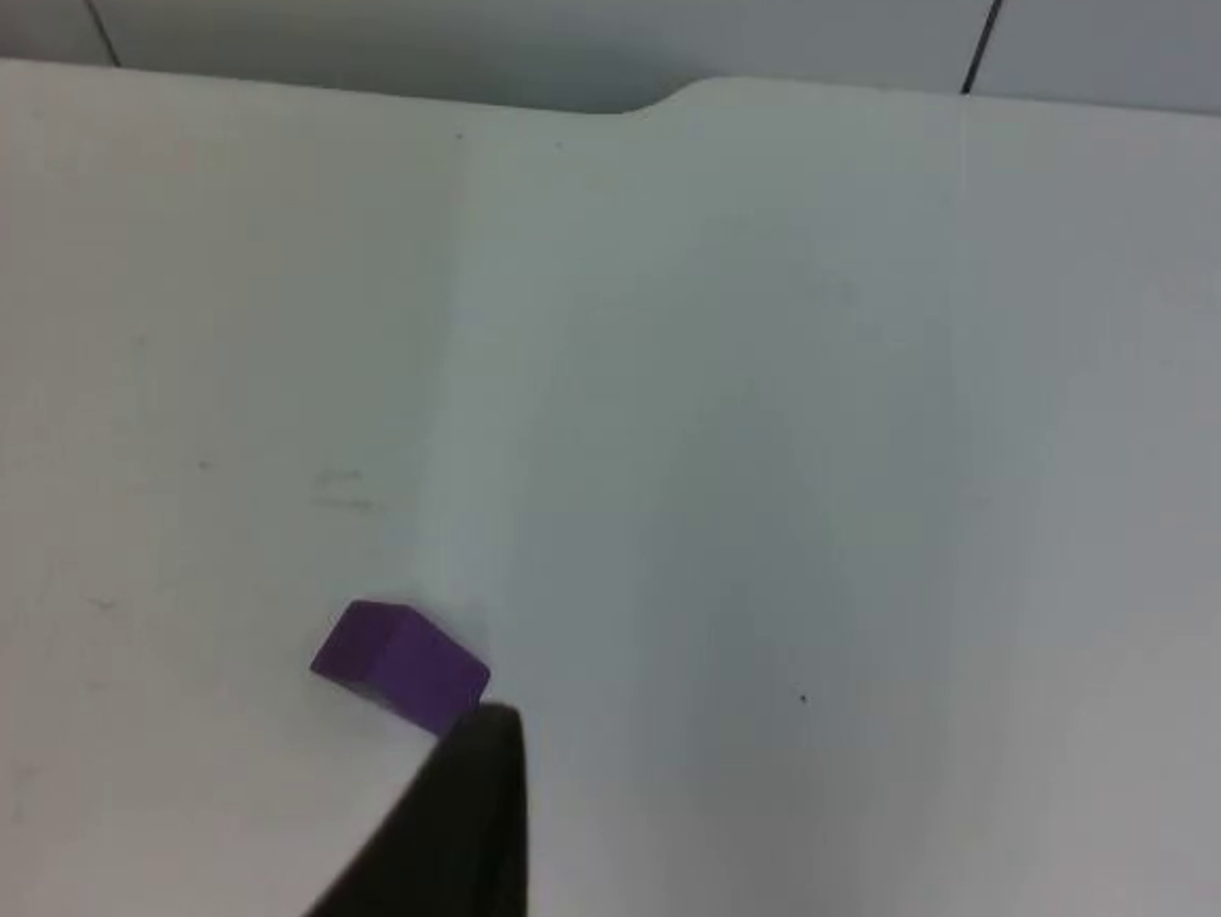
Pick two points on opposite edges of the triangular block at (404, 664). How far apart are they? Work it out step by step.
Physical size ≈ 3.2 cm
Endpoints: (383, 707), (429, 619)
Size in the image = √((429 - 383)² + (707 - 619)²) = 99 px
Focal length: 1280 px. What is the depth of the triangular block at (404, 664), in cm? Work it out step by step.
Distance = focal length × physical size / size in the image = 1280 × 3.2 / 99 = 41.4 cm
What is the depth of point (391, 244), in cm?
53.5
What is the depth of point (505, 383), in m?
0.504
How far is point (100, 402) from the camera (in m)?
0.501
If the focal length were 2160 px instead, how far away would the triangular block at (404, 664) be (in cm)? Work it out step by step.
Distance = focal length × physical size / size in the image = 2160 × 3.2 / 99 = 69.8 cm
